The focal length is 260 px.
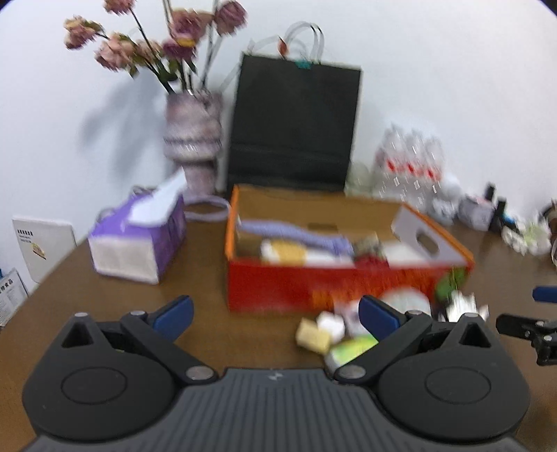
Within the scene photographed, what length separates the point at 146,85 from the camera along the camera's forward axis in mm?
539

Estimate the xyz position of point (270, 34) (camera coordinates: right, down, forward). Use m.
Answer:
(-0.014, -0.478, 0.491)

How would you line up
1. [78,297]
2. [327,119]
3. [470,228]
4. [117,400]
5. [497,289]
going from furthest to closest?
[470,228], [327,119], [497,289], [78,297], [117,400]

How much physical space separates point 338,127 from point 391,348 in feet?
1.648

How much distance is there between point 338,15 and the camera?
46.2 centimetres

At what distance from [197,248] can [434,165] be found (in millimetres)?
616

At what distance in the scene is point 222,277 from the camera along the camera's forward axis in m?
0.334

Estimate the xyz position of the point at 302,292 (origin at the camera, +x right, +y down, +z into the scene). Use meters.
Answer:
(0.027, 0.061, 0.266)

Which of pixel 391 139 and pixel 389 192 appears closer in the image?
pixel 391 139

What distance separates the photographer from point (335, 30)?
483 millimetres

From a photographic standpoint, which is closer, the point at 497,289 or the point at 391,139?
the point at 497,289

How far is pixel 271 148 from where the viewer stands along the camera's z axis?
51.8 centimetres

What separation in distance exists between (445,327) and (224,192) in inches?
23.11

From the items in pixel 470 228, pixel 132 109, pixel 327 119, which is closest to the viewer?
pixel 327 119

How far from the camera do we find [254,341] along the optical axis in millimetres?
246

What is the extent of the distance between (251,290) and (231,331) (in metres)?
0.049

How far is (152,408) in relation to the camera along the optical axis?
4.3 cm

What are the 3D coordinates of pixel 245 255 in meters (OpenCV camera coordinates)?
(-0.046, 0.032, 0.384)

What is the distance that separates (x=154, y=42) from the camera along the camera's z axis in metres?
0.393

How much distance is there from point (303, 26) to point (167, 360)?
2.256 feet

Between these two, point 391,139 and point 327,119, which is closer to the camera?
point 327,119

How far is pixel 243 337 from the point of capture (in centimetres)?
24.9

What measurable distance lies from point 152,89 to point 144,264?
0.512 m
